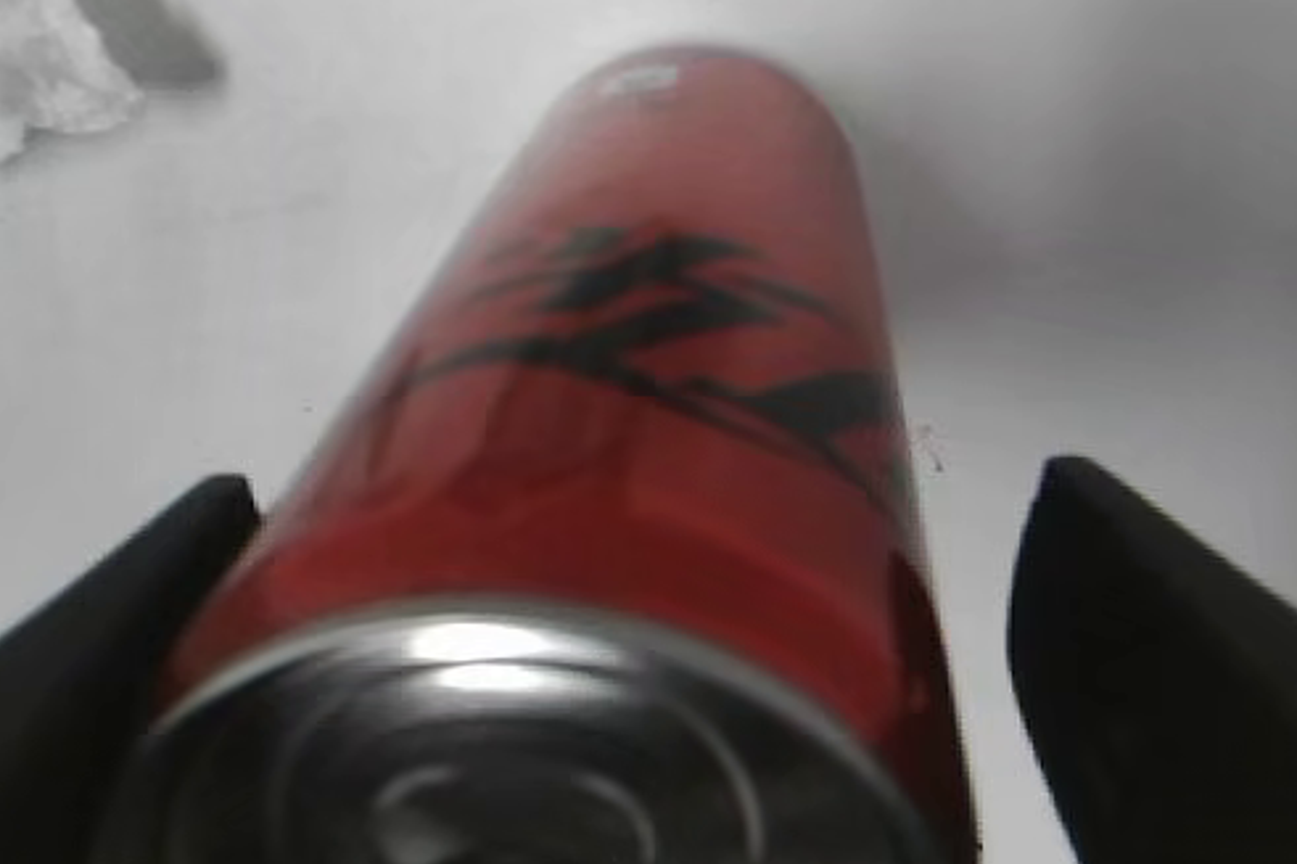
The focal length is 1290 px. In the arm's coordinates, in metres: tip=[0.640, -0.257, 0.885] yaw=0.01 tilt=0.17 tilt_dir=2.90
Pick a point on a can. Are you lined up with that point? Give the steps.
Can: pixel (563, 690)
Going straight down, the gripper lands at: (648, 578)
Gap right in the image: about 0.000 m
Gap up in the image: about 0.017 m (measured in the arm's xy plane; from this camera angle, the point appears below the landing spot)
Image right, in the arm's axes = (cos(yaw), sin(yaw)) = (cos(0.01), sin(0.01)) = (1.000, 0.010)
Image up, in the arm's axes = (-sin(yaw), cos(yaw)) = (-0.010, 1.000)
Move = gap right * image right + gap up * image up = 0.000 * (1.000, 0.010) + 0.017 * (-0.010, 1.000) = (0.000, 0.017) m
New position = tip + move = (0.640, -0.257) + (0.000, 0.017) = (0.640, -0.240) m
Distance to move = sqrt(0.000^2 + 0.017^2) = 0.017 m
Lined up (within 0.02 m)? 0.017 < 0.02, so yes
